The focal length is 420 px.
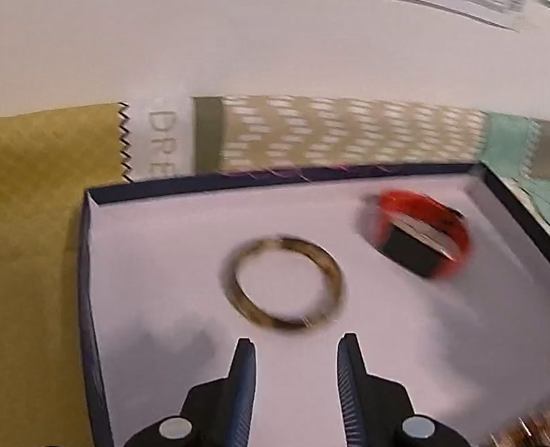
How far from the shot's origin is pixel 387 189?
0.290 meters

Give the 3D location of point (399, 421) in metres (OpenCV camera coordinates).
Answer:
(0.026, 0.041, 0.077)

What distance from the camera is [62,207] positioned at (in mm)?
256

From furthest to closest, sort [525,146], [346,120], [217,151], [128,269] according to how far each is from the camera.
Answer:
[525,146] > [346,120] > [217,151] > [128,269]

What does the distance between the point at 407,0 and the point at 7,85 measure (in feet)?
1.029

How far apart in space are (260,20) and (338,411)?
258 mm

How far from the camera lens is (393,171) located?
0.944 ft

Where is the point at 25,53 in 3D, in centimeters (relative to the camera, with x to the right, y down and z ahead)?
(-17.1, -11.8, 23.2)

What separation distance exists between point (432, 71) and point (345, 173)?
0.167m

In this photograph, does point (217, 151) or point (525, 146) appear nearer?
point (217, 151)

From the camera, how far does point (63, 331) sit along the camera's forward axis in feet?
0.611

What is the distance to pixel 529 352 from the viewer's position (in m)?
0.215

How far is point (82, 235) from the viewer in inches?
7.57

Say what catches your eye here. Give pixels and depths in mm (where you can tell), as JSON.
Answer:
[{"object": "tortoiseshell bangle", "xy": [282, 280]}, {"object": "shallow navy box", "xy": [87, 321], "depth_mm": 161}]

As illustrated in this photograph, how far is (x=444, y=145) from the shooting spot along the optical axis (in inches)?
14.98

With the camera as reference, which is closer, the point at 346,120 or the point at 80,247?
the point at 80,247

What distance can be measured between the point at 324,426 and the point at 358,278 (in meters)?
0.093

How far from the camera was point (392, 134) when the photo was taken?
353 mm
